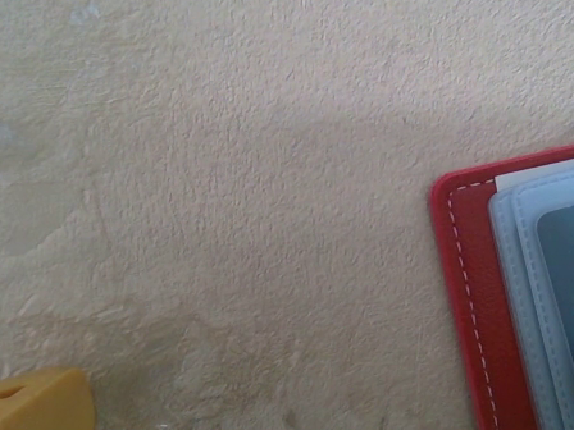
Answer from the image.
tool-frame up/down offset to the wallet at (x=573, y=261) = Up 2.1 cm.
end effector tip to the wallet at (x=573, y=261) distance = 5.0 cm.
